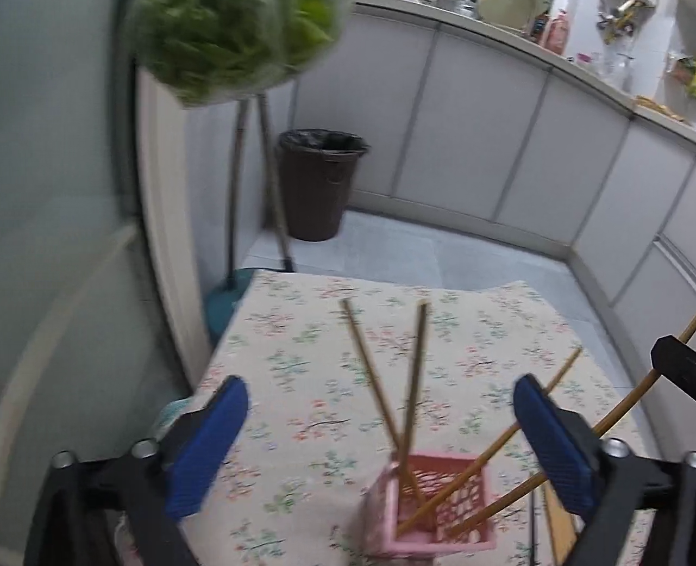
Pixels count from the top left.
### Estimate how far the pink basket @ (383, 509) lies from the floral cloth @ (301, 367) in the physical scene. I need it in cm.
20.7

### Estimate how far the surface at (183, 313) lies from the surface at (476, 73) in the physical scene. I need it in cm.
105.3

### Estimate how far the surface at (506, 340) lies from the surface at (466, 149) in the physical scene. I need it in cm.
82.7

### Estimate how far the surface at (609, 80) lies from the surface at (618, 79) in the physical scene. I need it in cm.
10.2

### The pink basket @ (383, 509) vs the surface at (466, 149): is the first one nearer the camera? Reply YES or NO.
YES

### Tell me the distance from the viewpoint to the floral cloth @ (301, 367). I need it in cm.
37.1

